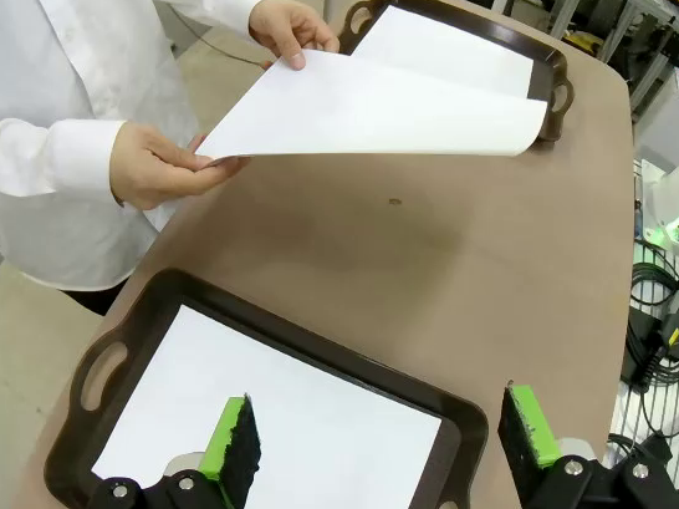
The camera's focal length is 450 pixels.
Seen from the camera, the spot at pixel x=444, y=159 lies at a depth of 61.3 cm.
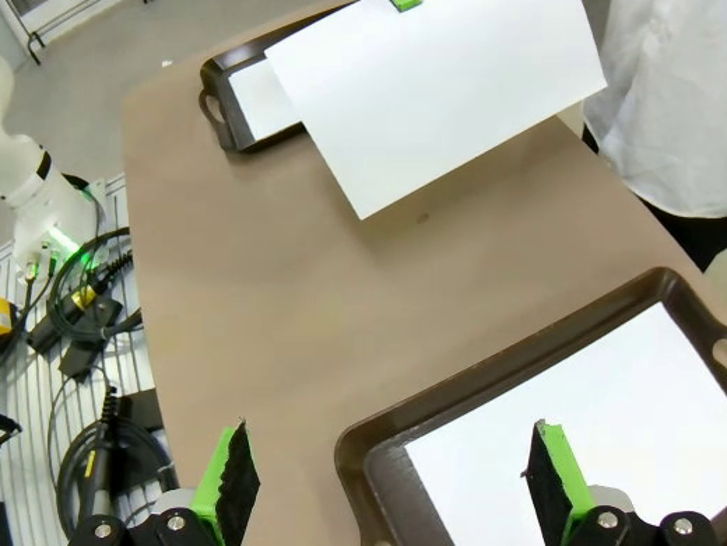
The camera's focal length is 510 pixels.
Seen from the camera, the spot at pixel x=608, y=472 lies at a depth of 38.7 cm.
